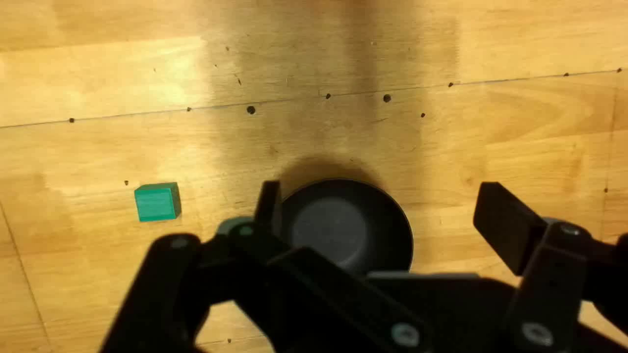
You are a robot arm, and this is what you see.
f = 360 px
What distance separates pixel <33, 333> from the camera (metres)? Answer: 0.459 metres.
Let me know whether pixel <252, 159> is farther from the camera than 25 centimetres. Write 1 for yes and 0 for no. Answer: 1
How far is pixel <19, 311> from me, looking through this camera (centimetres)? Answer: 45.0 centimetres.
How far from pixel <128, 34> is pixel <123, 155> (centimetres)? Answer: 13.4 centimetres.
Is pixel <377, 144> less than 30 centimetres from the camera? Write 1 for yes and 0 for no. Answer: 0
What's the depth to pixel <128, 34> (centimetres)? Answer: 39.3 centimetres.
